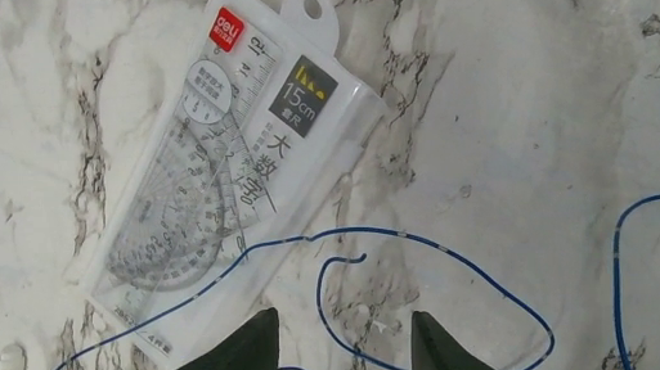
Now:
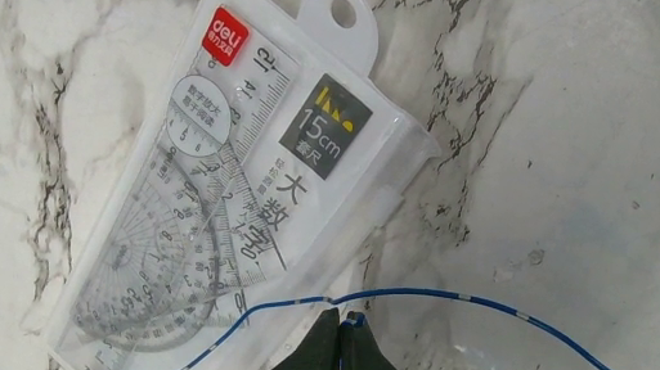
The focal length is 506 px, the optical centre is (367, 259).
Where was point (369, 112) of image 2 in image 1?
[336, 83]
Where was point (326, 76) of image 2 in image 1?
[302, 57]
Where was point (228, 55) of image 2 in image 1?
[229, 44]
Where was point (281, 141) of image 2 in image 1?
[270, 109]
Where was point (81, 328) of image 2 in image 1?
[113, 273]
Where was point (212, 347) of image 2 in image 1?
[218, 279]
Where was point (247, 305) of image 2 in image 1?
[246, 245]
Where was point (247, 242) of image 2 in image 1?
[245, 190]
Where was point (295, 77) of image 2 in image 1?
[279, 59]
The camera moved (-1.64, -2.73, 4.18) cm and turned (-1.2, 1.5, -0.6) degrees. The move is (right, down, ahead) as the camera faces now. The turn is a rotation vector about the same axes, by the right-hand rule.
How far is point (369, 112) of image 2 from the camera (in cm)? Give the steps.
In image 1: (336, 83)
Lens distortion: small
Corrected for the turn = (336, 83) rotated by (1.2, -1.5, 0.6) degrees = (324, 70)
Parallax in x = 324 - 369 = -45 px
Pixels from centre = 324 - 367 = -43 px
Depth = (focal length * move right - pixels from centre * move ahead) / parallax = (506 * (-1.64) - (-43) * 4.18) / (-45) = (-829.84 - (-179.74)) / (-45) = -650.1 / (-45) = 14.4 cm
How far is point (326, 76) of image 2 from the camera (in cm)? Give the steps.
In image 1: (302, 57)
Lens distortion: small
Corrected for the turn = (302, 57) rotated by (1.2, -1.5, 0.6) degrees = (290, 43)
Parallax in x = 290 - 326 = -36 px
Pixels from centre = 290 - 367 = -77 px
Depth = (focal length * move right - pixels from centre * move ahead) / parallax = (506 * (-1.64) - (-77) * 4.18) / (-36) = (-829.84 - (-321.86)) / (-36) = -507.98 / (-36) = 14.1 cm
